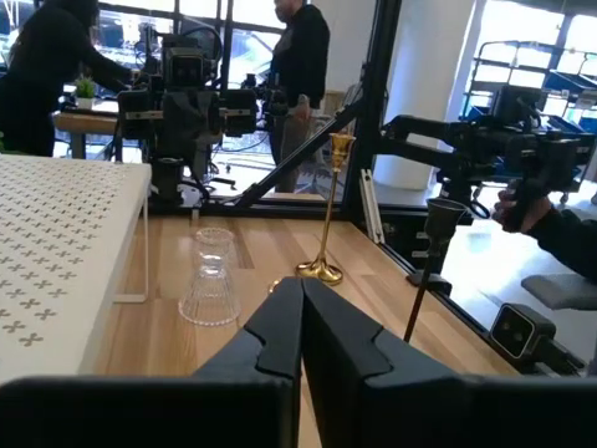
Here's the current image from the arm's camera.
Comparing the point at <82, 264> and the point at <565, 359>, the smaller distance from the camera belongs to the point at <82, 264>.
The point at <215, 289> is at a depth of 0.49 meters.
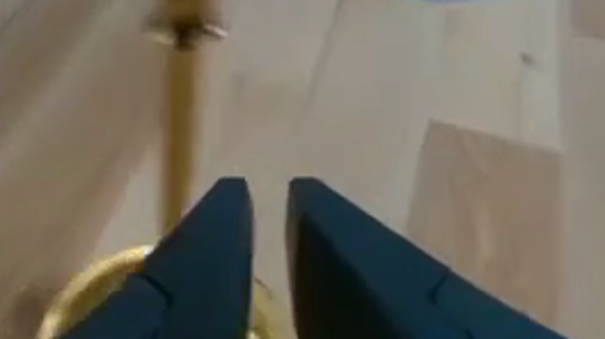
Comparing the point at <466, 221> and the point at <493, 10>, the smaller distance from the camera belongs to the point at <466, 221>.
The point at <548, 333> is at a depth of 0.07 meters.
